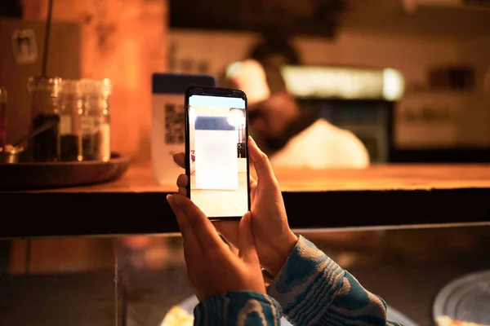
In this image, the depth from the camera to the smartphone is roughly 0.80 m.
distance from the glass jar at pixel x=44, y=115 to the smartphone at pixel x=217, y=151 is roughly 0.25 m
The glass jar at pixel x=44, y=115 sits 0.88 m from the camera.
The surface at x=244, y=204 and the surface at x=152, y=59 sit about 0.59 m from each other.
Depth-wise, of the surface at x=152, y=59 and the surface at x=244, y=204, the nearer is the surface at x=244, y=204.
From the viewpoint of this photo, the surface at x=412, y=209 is 0.87 m away.
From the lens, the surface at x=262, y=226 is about 0.81 m away.
